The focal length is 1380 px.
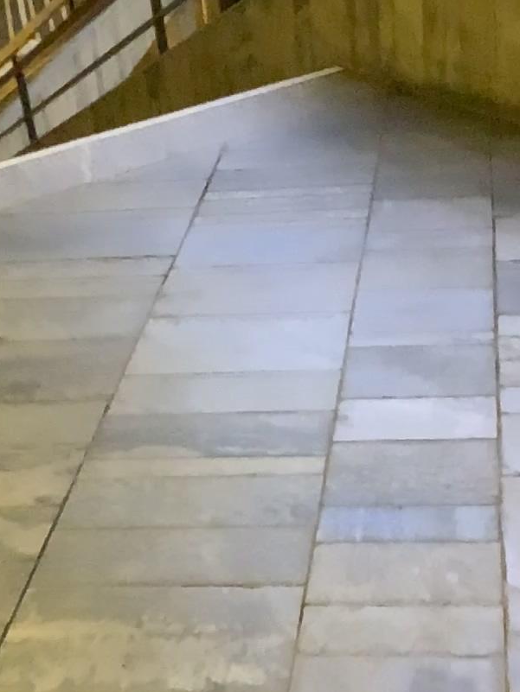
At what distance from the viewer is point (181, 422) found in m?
2.64

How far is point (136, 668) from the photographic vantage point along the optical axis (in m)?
2.04

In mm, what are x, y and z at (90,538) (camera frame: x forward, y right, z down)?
(2337, -285, 324)

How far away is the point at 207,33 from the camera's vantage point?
193 inches

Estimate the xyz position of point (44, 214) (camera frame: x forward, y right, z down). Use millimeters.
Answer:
(3660, -570, -349)

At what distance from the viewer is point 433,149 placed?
382 centimetres

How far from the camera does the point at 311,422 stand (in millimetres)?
2597

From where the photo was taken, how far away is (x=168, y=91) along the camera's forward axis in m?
4.48

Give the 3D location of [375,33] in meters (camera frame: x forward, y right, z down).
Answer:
(4.31, 0.36, -0.98)

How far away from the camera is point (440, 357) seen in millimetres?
2760

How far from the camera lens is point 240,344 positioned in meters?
2.90

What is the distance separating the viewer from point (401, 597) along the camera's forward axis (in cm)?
212
